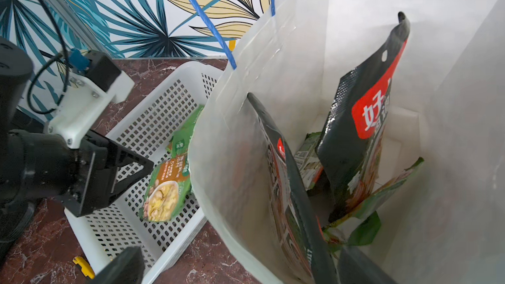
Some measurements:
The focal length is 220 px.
end effector approach offset of the dark packet located at <350, 143>: 12 cm.
tool tip to the bag located at <466, 245>: 15 cm.
the basket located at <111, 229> sideways correction: Left: 22 cm.
remaining TCP advance to the green packet located at <168, 185>: 27 cm.
the green packet located at <168, 185> offset from gripper (L/R): Left: 13 cm.
the dark packet located at <350, 143> left-right offset from the gripper axis: Right: 10 cm.
